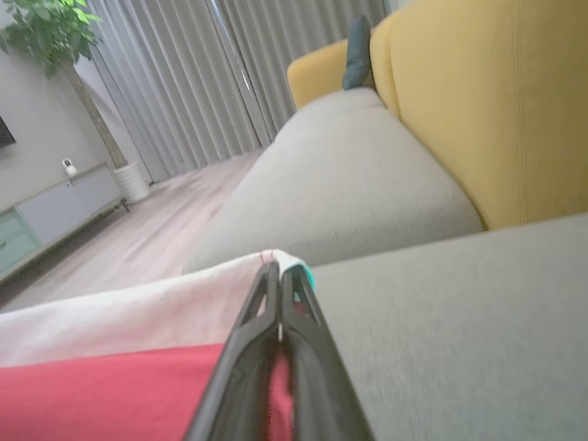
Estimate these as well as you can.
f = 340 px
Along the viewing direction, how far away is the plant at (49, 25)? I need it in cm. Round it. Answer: 274 cm
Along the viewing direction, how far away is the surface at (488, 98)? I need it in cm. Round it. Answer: 46 cm
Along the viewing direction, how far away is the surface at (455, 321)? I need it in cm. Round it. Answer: 26 cm
